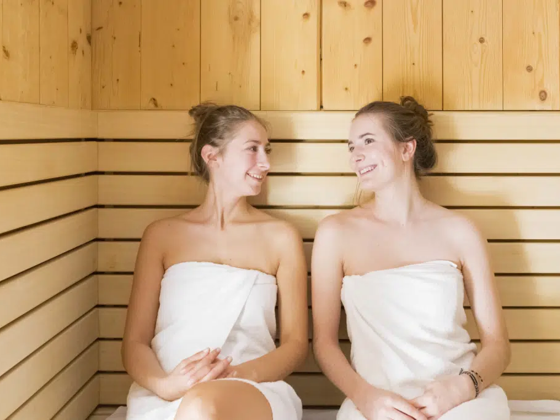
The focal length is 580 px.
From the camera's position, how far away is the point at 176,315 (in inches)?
76.5

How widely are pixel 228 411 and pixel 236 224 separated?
0.76m

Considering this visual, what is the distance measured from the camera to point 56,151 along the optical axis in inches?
75.2

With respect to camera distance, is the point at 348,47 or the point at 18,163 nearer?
the point at 18,163

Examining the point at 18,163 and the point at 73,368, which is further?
the point at 73,368

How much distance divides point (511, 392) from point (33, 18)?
215cm

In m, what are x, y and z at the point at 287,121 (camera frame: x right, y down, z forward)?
(0.03, -0.34, 2.27)

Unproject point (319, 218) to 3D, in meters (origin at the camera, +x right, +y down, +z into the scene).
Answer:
(0.16, 0.03, 2.28)

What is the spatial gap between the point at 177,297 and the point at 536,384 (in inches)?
56.9

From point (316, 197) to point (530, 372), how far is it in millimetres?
1087

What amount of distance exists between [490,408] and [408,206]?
2.34ft

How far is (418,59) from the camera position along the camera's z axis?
227cm

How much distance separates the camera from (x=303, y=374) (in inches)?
89.8

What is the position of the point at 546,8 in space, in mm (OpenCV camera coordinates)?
(1042, -787, 2262)

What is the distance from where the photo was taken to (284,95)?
2.27 metres

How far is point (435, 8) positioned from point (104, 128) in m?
1.38

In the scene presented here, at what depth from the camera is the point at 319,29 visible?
2261 millimetres

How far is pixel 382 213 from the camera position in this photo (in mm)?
2072

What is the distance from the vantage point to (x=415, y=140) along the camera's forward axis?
80.5 inches

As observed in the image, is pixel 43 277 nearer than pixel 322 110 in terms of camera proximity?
Yes

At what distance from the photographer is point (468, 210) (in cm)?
227
